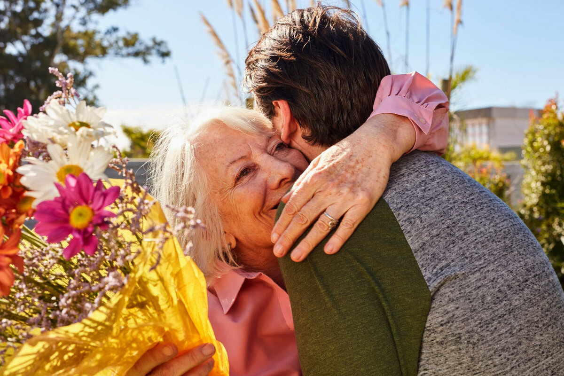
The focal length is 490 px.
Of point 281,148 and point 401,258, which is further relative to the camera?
point 281,148

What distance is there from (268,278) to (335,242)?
25.0 inches

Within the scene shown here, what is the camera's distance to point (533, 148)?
5.21m

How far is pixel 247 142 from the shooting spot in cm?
195

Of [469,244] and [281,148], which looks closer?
[469,244]

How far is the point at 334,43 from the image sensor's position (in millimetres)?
1677

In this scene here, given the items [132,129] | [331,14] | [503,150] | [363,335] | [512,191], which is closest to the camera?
[363,335]

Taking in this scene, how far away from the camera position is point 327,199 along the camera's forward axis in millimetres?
1325

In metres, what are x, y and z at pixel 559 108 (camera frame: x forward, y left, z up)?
(5.09, -2.88, 0.82)

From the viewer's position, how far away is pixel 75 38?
18.2 meters

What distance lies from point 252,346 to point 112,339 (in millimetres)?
821

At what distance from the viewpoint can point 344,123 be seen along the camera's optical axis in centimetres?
171

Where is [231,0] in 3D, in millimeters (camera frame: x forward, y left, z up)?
(5031, 519, 1928)

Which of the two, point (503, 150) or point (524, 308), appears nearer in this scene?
point (524, 308)

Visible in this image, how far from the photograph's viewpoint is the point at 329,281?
1238mm

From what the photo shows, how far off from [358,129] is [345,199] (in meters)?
0.31

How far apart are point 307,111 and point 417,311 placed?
799 mm

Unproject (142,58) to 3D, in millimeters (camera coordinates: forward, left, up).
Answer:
(17938, 5102, 4741)

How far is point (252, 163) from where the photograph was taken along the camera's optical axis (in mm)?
1930

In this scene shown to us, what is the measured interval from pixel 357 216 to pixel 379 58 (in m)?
0.73

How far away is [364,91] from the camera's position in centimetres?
170

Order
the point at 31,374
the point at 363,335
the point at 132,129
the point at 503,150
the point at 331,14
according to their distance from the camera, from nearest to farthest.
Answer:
the point at 31,374
the point at 363,335
the point at 331,14
the point at 132,129
the point at 503,150

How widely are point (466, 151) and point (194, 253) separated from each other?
524 cm
